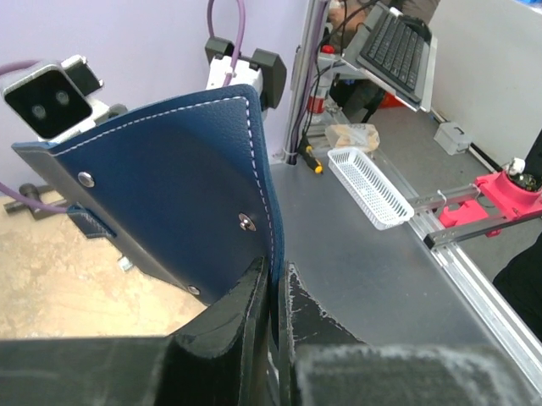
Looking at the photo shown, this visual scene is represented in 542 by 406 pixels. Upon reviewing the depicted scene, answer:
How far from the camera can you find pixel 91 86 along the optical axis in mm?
280

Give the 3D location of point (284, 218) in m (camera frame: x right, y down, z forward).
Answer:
(0.032, 0.036, 0.846)

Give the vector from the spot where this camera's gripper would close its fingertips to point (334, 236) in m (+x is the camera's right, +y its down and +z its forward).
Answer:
(0.144, 0.051, 0.681)

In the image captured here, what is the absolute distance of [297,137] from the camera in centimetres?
93.9

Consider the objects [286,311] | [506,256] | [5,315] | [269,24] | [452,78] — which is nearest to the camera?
[286,311]

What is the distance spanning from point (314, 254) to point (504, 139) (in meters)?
2.246

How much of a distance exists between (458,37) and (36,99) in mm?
2952

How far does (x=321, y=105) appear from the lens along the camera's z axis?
109.2 cm

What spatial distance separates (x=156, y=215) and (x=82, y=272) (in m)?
0.635

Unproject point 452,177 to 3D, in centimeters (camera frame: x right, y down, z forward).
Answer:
(122.8, -17.5, 237.6)

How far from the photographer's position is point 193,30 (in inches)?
27.45

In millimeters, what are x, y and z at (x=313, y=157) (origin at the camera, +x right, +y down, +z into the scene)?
(116, -121, 975)

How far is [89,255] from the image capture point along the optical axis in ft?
2.387

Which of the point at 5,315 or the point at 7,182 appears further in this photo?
the point at 7,182

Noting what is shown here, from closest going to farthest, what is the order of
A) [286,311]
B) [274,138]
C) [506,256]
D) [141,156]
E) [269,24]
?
[286,311] < [141,156] < [269,24] < [274,138] < [506,256]

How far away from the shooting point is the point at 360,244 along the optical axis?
32.34 inches

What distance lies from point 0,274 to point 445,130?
269.8cm

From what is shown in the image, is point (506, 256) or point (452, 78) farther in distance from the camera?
point (452, 78)

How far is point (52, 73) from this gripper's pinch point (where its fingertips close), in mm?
218

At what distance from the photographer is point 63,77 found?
10.29 inches

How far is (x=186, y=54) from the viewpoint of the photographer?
72.8 centimetres

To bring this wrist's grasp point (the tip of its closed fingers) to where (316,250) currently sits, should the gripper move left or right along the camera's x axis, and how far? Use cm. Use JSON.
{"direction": "right", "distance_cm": 9.9}

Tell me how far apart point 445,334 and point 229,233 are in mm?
694

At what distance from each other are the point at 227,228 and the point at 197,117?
0.045m

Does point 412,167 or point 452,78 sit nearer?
point 412,167

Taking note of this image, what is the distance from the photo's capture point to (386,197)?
90.8 cm

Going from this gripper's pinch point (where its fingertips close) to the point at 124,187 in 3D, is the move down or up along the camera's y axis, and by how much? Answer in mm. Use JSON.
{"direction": "up", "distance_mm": 32}
